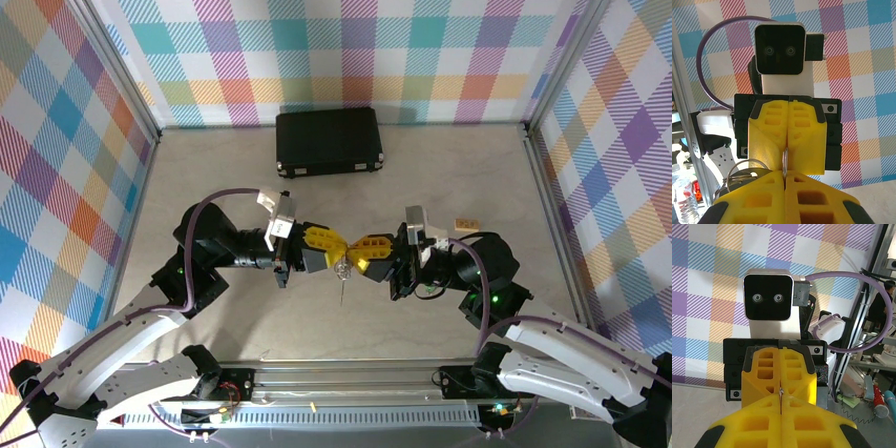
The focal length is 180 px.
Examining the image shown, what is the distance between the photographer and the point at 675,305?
2.187ft

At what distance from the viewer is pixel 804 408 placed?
0.075 meters

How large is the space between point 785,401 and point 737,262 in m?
0.647

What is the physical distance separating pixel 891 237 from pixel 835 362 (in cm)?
50.8

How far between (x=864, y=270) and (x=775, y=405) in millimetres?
532

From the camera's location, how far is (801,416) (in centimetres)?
7.2

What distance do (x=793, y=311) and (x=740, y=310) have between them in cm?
55.3

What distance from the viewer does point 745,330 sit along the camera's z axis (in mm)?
726

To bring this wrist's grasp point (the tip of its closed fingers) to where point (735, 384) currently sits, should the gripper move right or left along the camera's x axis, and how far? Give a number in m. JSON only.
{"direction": "left", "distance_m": 0.045}

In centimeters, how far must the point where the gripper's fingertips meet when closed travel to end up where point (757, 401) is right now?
1.6

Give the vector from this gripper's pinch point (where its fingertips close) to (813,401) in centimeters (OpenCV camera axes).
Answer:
(2.0, 0.6, 2.4)

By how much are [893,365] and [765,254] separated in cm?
112.3

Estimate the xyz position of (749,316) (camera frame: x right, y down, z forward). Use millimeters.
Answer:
(-30, -18, 162)

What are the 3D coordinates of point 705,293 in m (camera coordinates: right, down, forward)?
(-0.290, -0.155, 0.663)

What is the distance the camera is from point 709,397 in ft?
2.166

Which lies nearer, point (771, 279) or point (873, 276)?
point (771, 279)

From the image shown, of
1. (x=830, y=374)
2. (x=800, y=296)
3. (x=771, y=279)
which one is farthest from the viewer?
(x=830, y=374)

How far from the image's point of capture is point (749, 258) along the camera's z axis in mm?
637

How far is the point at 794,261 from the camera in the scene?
0.656m

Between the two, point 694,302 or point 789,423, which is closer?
point 789,423

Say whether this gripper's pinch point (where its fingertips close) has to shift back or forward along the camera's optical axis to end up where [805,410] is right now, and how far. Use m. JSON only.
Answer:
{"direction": "back", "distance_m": 0.018}

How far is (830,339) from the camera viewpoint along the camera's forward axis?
17.26 inches

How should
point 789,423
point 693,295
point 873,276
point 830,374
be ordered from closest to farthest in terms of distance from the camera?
point 789,423 → point 873,276 → point 693,295 → point 830,374

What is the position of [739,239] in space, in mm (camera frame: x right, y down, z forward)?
(-149, -325, 612)

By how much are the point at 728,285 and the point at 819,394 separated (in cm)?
59.2

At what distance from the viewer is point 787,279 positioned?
14.9cm

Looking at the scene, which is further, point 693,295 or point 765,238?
point 693,295
